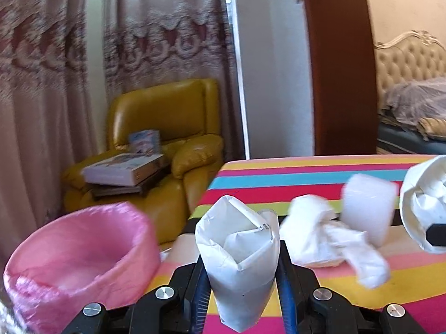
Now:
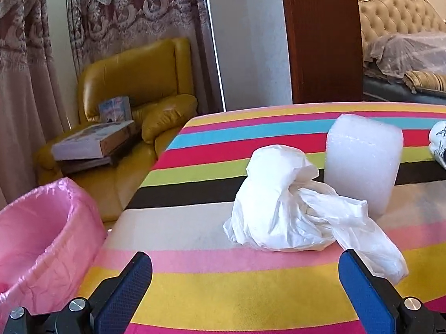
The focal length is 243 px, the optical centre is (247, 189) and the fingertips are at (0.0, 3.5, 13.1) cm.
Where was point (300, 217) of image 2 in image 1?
[323, 242]
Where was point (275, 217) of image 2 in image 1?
[308, 242]
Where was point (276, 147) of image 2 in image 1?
[309, 197]
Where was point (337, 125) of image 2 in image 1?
[350, 183]
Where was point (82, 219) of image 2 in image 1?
[150, 238]
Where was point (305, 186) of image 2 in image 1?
[328, 223]
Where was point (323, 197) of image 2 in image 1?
[339, 230]
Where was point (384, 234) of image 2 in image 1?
[375, 254]
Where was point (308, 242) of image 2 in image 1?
[327, 258]
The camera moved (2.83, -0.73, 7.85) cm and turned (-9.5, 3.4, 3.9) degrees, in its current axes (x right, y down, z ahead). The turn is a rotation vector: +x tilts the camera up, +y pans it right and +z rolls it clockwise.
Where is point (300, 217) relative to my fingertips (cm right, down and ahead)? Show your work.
In image 1: (323, 242)
Lens distortion: too large to triangulate
Depth ≈ 13.3 cm
Right of the camera = (x - centre x) * depth / focal length = (300 - 247) * 13.3 / 243 = 2.9 cm
Down from the camera = (y - centre y) * depth / focal length = (217 - 189) * 13.3 / 243 = 1.5 cm
From the fingertips = (right, down, depth) - fingertips = (2.9, 1.5, 13.3) - (0.0, 3.5, 13.1) = (2.9, -2.0, 0.2) cm
Between the fingers? no
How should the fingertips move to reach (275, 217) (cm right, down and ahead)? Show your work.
In image 1: (308, 242)
Lens distortion: too large to triangulate
Depth ≈ 13.6 cm
Right of the camera = (x - centre x) * depth / focal length = (275 - 247) * 13.6 / 243 = 1.6 cm
Down from the camera = (y - centre y) * depth / focal length = (217 - 189) * 13.6 / 243 = 1.6 cm
From the fingertips = (right, down, depth) - fingertips = (1.6, 1.6, 13.6) - (0.0, 3.5, 13.1) = (1.6, -1.9, 0.5) cm
Between the fingers? maybe
